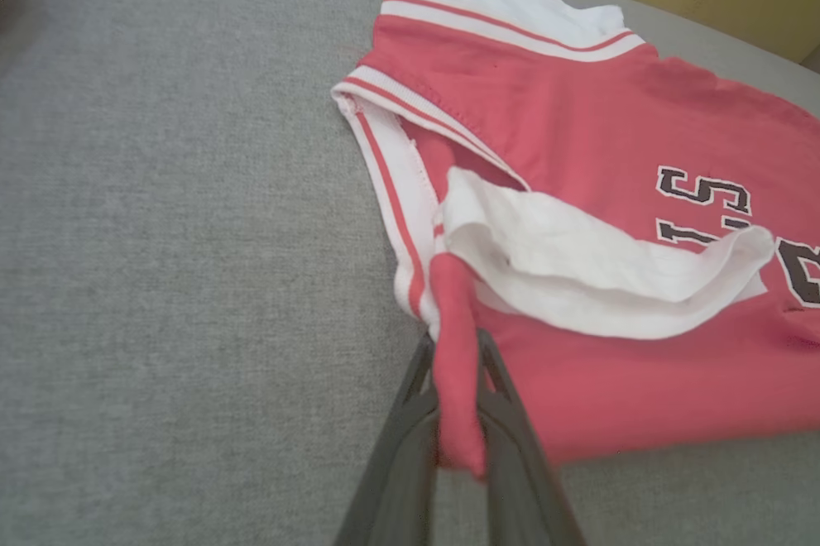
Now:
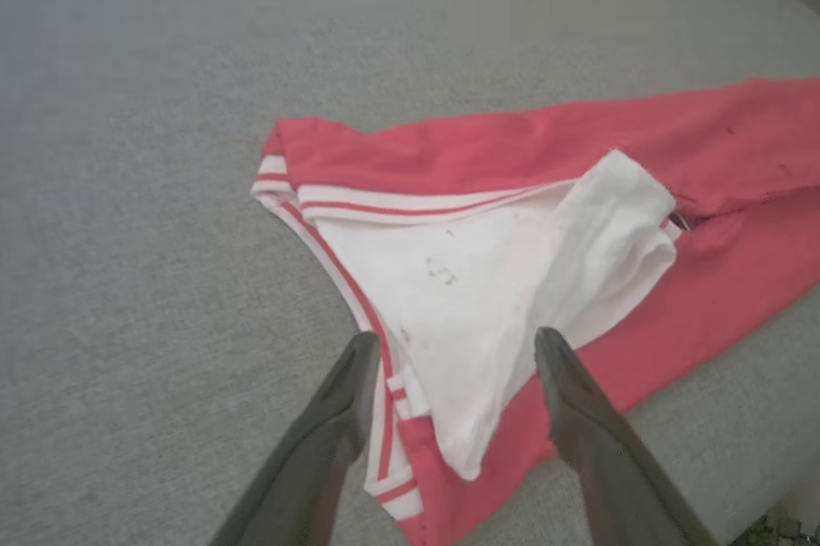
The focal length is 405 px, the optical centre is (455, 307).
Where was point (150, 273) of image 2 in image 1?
[231, 119]
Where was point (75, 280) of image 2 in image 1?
[160, 103]
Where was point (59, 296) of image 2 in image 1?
[139, 110]
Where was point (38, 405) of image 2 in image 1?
[77, 191]
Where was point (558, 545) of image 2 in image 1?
hidden
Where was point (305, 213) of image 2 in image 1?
moved
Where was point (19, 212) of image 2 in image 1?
[132, 38]
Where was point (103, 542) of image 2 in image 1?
[81, 339]
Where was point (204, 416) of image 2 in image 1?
[235, 256]
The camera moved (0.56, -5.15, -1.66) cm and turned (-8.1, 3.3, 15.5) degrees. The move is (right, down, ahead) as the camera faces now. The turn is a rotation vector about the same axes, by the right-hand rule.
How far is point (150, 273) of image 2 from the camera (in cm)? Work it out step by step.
In image 1: (231, 119)
Lens distortion: small
Corrected for the turn = (231, 119) rotated by (8.1, -3.3, -15.5) degrees = (127, 116)
Parallax in y = 116 − 273 = -157 px
Pixels from centre = 116 − 307 = -191 px
Depth = (focal length × move down − pixels from centre × move ahead) ÷ parallax = (405 × (-5.15) − (-191) × (-1.66)) ÷ (-157) = (-2085.75 − 317.06) ÷ (-157) = -2402.81 ÷ (-157) = 15.3 cm
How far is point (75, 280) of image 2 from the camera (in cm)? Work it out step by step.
In image 1: (160, 103)
Lens distortion: too large to triangulate
Depth by eye ≈ 14.4 cm
